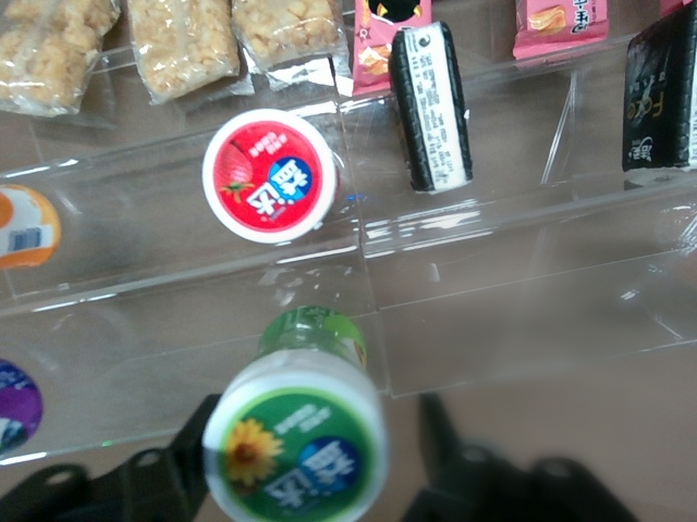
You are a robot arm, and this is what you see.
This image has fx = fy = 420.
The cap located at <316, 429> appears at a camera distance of 121 millimeters.
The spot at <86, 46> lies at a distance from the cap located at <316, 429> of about 316 millimeters.
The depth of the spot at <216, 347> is 222 millimeters.
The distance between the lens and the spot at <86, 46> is 291 millimeters.
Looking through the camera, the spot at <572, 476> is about 92 millimeters away.
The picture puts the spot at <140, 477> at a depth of 95 millimeters.
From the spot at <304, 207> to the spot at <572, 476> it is 126 millimeters.
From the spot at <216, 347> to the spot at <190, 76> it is 183 millimeters.
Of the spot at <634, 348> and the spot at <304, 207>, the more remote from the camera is the spot at <634, 348>.
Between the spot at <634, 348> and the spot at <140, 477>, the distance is 348 millimeters.
